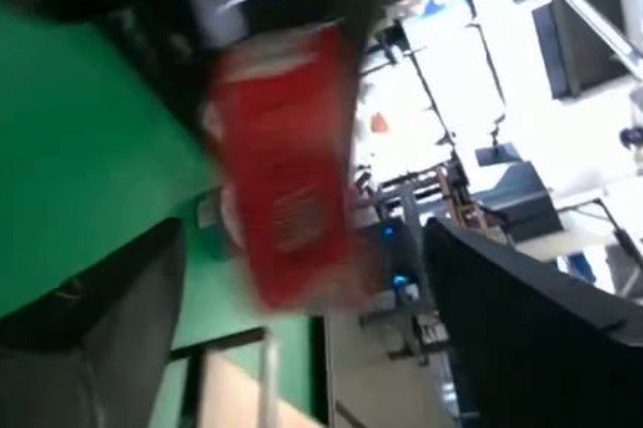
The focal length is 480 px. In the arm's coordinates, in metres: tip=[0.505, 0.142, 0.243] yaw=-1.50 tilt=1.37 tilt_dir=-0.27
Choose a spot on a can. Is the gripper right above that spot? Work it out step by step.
Can: pixel (281, 186)
Going straight down, the gripper lands at: (297, 249)
Gap right in the image ≈ -0.011 m
Gap up in the image ≈ 0.010 m
Image right, in the arm's axes = (cos(yaw), sin(yaw)) = (cos(-1.50), sin(-1.50)) = (0.071, -0.997)
Image up, in the arm's axes = (-sin(yaw), cos(yaw)) = (0.997, 0.071)
Move = gap right × image right + gap up × image up = -0.011 × (0.071, -0.997) + 0.010 × (0.997, 0.071) = (0.009, 0.012) m
Goal = tip + move = (0.505, 0.142) + (0.009, 0.012) = (0.514, 0.154) m
Distance to move = √(0.009² + 0.012²) = 0.015 m
Lined up (within 0.02 m)? 0.015 < 0.02, so yes
